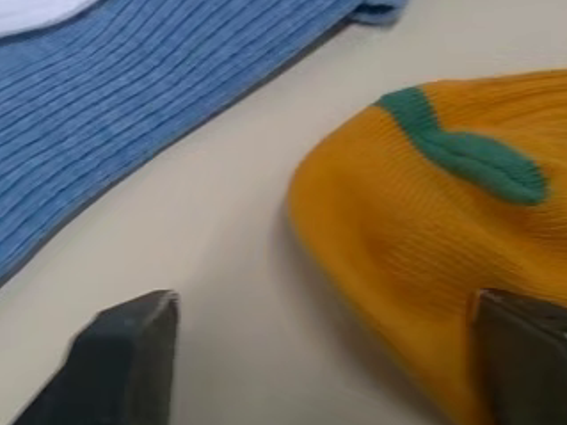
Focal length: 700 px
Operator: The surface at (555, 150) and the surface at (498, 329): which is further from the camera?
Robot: The surface at (555, 150)
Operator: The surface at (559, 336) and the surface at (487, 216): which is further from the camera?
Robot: The surface at (487, 216)
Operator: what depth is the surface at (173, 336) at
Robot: 95 mm
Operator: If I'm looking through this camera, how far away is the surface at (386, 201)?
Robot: 97 mm
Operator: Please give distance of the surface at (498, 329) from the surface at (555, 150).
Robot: 38 mm
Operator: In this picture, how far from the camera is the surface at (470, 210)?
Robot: 100 mm
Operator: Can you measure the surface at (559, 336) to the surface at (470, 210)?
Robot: 29 mm
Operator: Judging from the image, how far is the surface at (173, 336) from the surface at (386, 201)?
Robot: 34 mm
